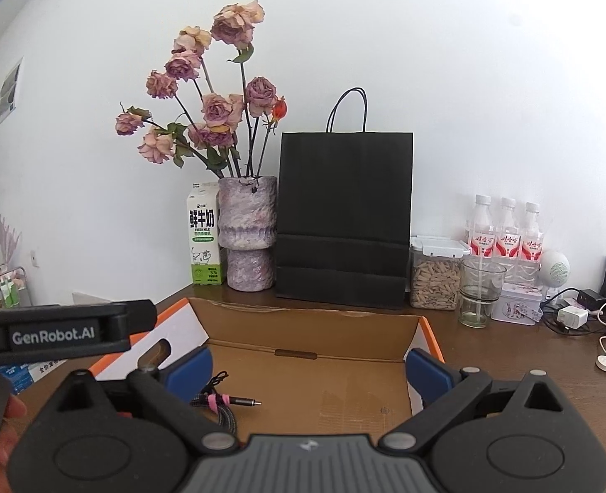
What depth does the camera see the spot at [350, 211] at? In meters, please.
0.55

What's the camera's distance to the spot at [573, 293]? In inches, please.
20

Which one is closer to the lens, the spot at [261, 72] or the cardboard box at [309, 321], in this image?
cardboard box at [309, 321]

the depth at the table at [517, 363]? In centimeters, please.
34

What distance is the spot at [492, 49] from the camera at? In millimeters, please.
489

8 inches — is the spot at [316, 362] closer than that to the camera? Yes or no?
No

